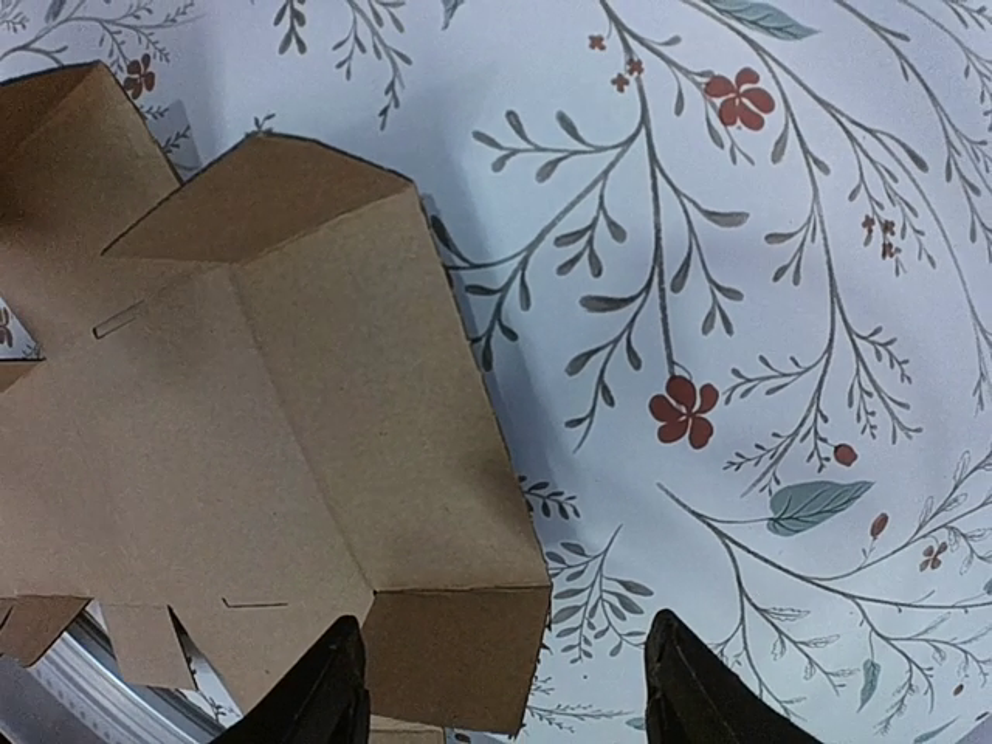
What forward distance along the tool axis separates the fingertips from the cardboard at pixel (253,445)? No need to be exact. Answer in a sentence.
Counting only the direction the gripper points, the cardboard at pixel (253,445) is ahead of the jaw tips by 0.06 m.
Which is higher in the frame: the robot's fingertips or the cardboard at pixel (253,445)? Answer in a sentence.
In the frame, the cardboard at pixel (253,445) appears higher than the robot's fingertips.
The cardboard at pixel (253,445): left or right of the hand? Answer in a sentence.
To line up with the cardboard at pixel (253,445), the gripper must shift left.
